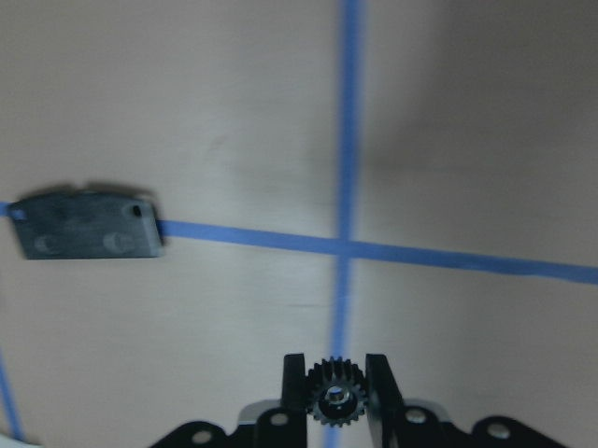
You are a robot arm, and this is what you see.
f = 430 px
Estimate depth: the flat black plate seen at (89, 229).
Around 25.3 centimetres.
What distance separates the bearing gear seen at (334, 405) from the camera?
It's roughly 12.3 centimetres from the lens.
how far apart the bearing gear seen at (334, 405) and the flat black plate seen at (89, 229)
Just about 19.3 centimetres.
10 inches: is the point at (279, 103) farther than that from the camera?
No
